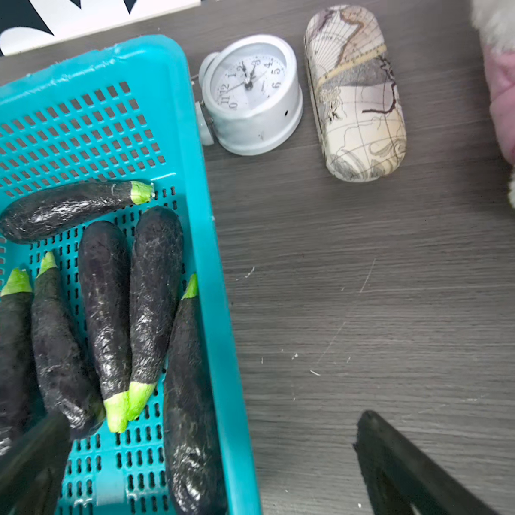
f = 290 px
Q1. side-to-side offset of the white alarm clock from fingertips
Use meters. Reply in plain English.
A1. Laterally, the white alarm clock lies away from the gripper tips by 0.022 meters to the right.

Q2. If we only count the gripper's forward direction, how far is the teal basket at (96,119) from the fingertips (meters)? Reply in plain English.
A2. Along the gripper's pointing direction, the teal basket lies ahead of the fingertips by 0.198 meters.

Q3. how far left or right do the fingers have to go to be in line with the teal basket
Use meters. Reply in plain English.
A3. The off-center distance of the teal basket from the gripper centerline is 0.104 meters to the left.

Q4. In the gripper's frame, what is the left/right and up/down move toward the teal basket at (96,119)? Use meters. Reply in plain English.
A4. The sideways and vertical offset from the gripper's axis to the teal basket at (96,119) is 0.104 meters to the left and 0.079 meters up.

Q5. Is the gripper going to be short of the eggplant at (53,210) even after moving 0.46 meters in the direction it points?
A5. No

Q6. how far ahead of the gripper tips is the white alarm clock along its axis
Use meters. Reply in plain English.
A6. Along where the gripper points, the separation between its tips and the white alarm clock is 0.223 meters.

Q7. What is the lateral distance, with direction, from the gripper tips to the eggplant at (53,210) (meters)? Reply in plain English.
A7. The TCP must translate sideways to align with the eggplant at (53,210), by 0.163 meters to the left.

